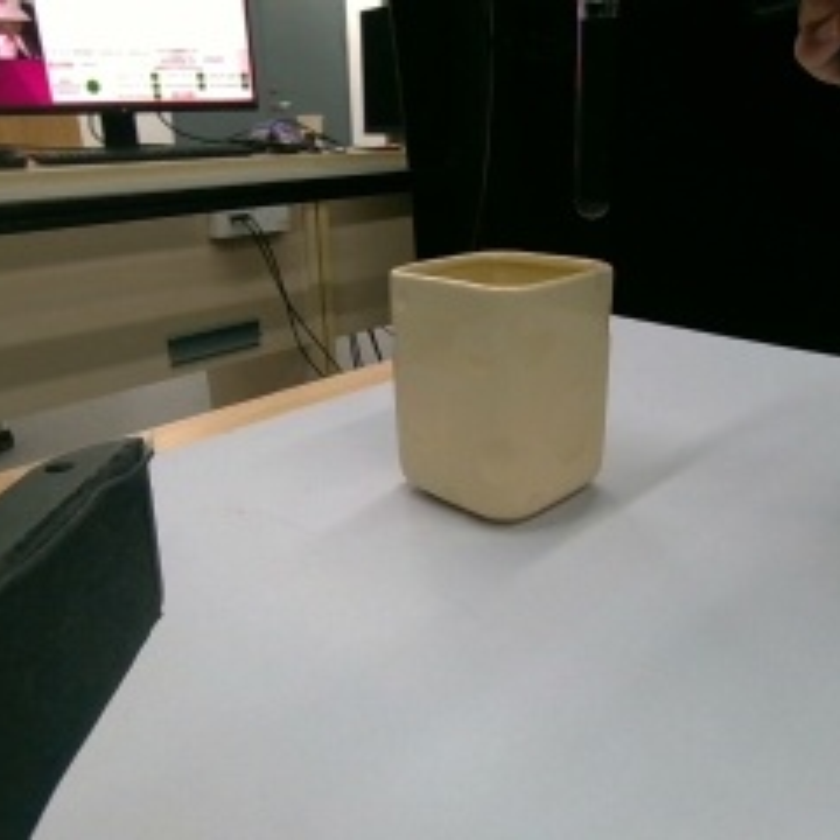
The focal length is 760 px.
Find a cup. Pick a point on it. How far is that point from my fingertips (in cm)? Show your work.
Where the fingertips would meet: pixel (496, 470), depth ≈ 11.4 cm
Cup: pixel (502, 379), depth ≈ 31.4 cm
Ahead = object depth - fingertip depth = 31.4 - 11.4 = 20.0 cm
Right of the fingertips ≈ 1.9 cm
Down from the fingertips ≈ -2.4 cm
Straight-line distance = sqrt(ahead^2 + right^2 + down^2) = sqrt(20.0^2 + 1.9^2 + (-2.4)^2) = 20.2 cm
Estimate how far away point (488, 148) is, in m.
1.371
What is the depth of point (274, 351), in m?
1.700
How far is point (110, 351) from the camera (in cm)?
145.6
